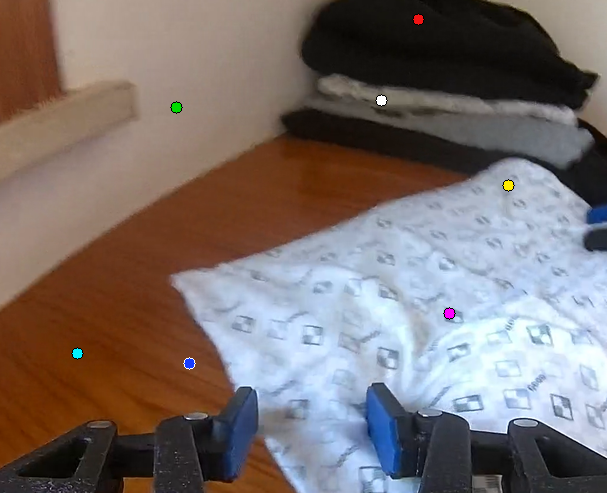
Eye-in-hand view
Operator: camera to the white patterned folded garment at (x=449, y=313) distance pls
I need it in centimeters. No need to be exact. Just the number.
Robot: 20
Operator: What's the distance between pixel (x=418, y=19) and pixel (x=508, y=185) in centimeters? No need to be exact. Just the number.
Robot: 23
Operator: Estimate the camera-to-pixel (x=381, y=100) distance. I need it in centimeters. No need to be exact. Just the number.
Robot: 47
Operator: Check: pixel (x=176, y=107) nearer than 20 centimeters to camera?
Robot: No.
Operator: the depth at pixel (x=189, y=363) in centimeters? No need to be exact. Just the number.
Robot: 20
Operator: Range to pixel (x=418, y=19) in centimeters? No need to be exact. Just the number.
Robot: 43
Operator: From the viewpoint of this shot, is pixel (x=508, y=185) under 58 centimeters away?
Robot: Yes.
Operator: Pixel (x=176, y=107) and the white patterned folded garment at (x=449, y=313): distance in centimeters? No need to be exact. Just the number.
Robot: 27
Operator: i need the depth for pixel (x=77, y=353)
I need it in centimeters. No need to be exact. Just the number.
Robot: 20
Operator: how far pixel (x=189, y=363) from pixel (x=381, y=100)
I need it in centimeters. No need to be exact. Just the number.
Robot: 38
